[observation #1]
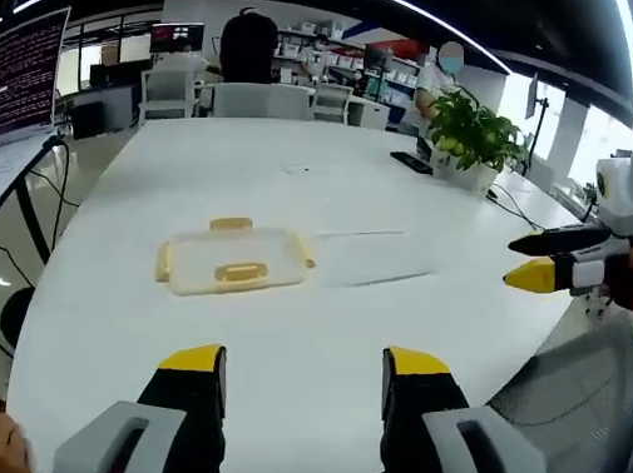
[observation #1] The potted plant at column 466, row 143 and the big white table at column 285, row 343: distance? 79.5 cm
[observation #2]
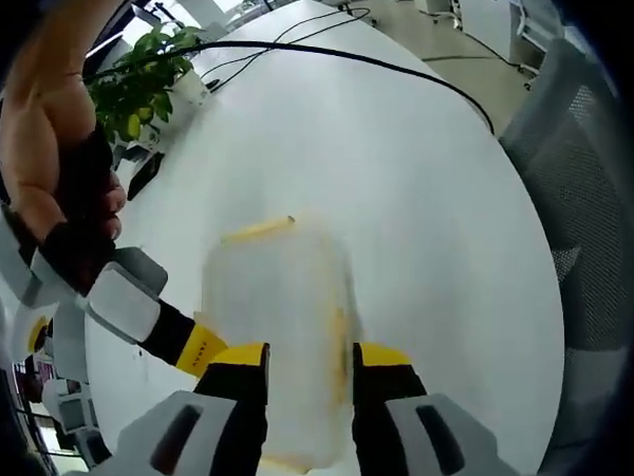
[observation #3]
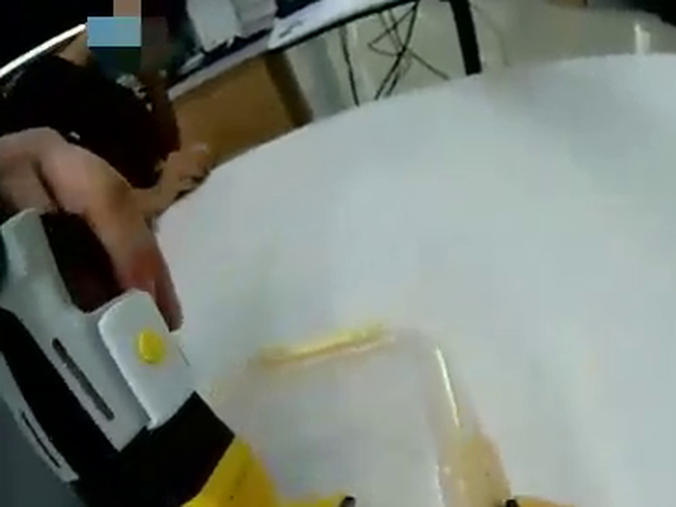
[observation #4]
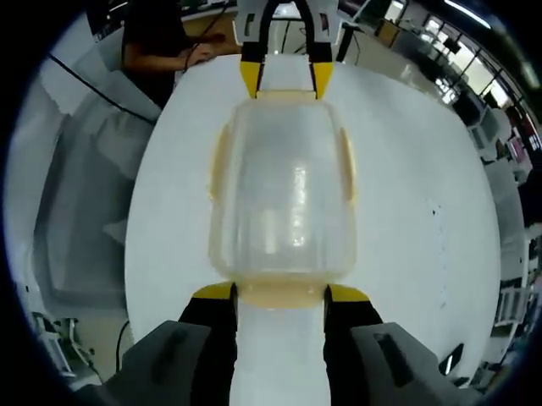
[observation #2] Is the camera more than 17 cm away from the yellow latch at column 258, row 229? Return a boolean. True
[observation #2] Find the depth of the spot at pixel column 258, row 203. 26.1 cm
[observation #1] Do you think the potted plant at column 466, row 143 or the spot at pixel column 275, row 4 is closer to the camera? The potted plant at column 466, row 143
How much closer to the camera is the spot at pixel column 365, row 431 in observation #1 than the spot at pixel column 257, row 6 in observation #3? 416.3 cm
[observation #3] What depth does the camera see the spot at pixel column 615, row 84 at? 38.6 cm
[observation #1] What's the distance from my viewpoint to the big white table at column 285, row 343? 25.2 cm
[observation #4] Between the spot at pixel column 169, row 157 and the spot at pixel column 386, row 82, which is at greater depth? The spot at pixel column 386, row 82
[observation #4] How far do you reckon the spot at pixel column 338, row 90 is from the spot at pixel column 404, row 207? 30.2 cm
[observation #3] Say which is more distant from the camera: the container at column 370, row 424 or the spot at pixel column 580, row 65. The spot at pixel column 580, row 65
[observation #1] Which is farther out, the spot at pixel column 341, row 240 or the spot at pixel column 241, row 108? The spot at pixel column 241, row 108
